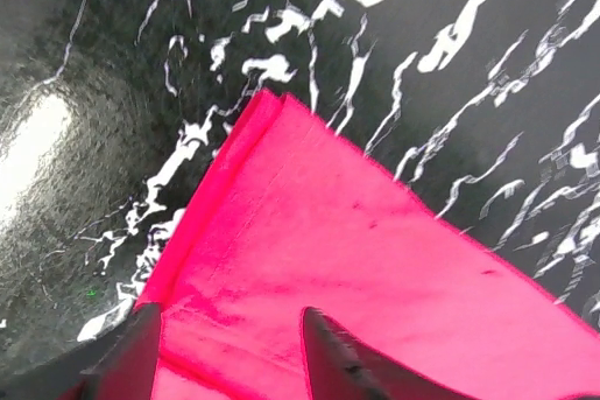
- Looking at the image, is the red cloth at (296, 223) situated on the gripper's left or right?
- Right.
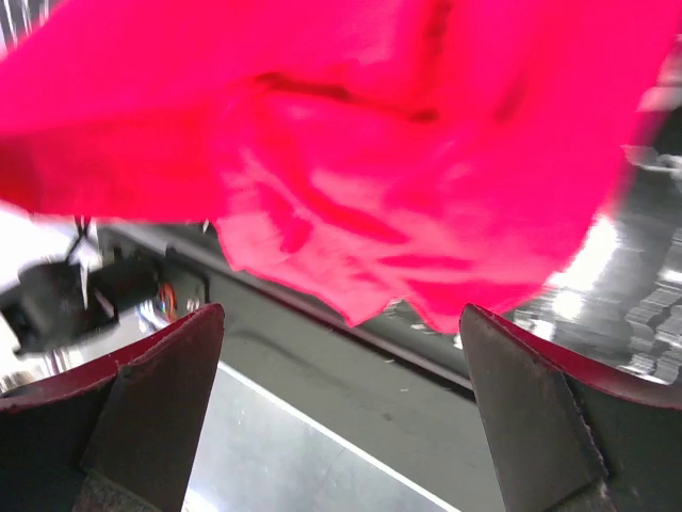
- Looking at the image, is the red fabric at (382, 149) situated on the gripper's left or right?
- Right.
